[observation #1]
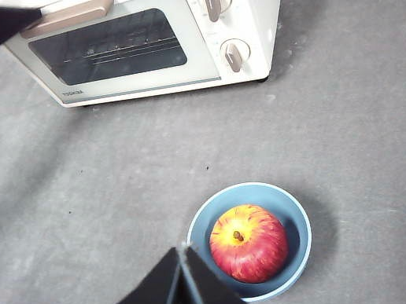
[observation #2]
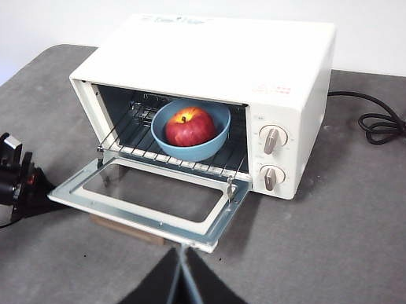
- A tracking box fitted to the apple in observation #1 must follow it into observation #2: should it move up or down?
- Up
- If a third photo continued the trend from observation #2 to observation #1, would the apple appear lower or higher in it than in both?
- Lower
